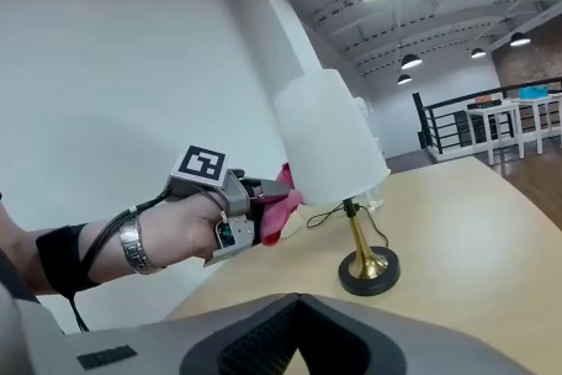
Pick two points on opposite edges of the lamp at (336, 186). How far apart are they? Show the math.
Real size: about 13.0 cm
Endpoints: (304, 201), (385, 164)
Size in the image = sqrt((385 - 304)^2 + (201 - 164)^2) = 89 px
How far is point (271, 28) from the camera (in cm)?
108.7
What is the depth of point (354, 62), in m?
4.429
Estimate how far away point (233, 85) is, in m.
0.950
